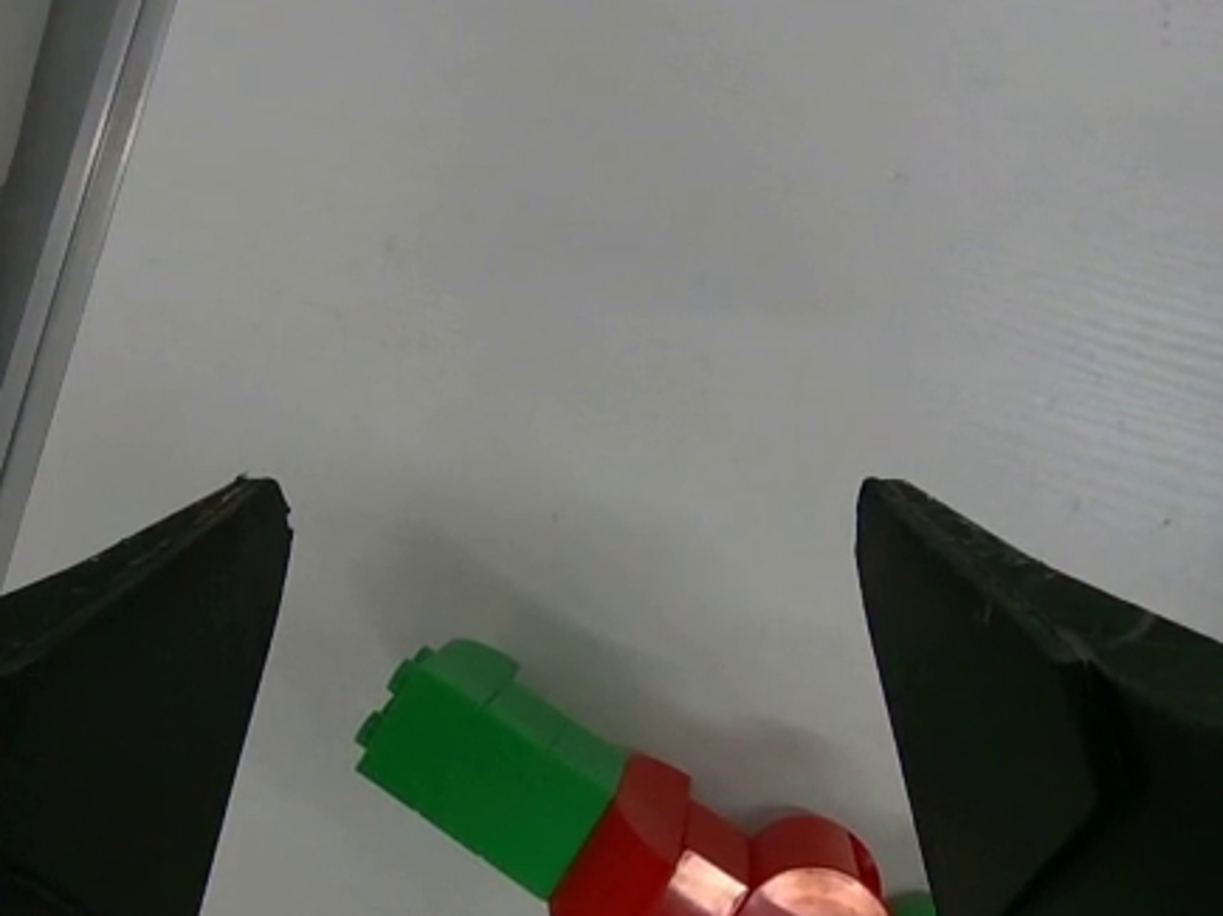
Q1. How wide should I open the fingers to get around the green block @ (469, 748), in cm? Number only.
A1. 4.0

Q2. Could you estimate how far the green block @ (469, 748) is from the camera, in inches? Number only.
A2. 10.8

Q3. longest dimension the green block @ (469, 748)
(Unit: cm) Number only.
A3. 6.1

